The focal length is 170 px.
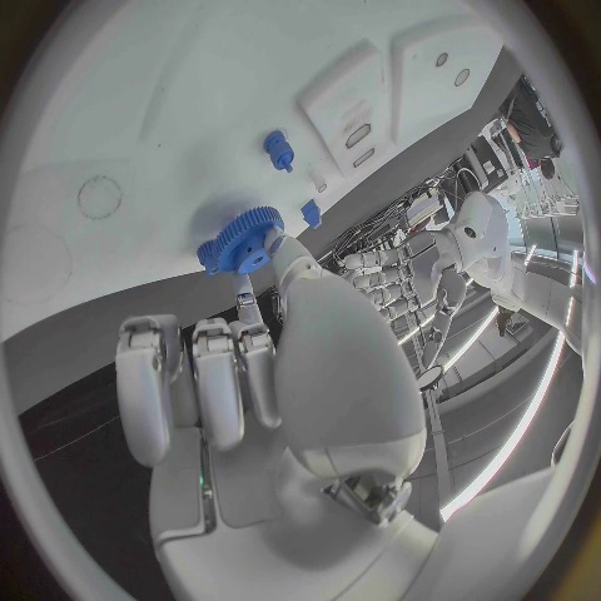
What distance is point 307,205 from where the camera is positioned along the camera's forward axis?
0.18m

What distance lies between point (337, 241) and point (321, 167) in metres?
0.39

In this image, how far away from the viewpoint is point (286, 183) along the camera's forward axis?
0.13m

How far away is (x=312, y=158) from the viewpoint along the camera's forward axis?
4.63 inches

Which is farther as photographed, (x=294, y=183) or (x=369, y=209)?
(x=369, y=209)

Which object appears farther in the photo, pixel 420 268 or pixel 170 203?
pixel 420 268

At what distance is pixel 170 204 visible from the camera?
7.7 centimetres

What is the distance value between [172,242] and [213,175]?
5.5 centimetres

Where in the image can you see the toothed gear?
(239, 239)

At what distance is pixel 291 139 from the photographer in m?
0.09

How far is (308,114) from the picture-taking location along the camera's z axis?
0.07 meters

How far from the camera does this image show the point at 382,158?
160mm

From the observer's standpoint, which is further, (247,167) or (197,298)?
(197,298)

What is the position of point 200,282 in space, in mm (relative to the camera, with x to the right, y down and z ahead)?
(-125, -19, 203)

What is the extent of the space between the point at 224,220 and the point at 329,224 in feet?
0.80

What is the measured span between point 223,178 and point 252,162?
0.065 ft

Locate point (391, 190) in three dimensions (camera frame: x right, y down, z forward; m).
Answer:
(0.224, -0.205, 0.325)

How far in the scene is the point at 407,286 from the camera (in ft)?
0.71
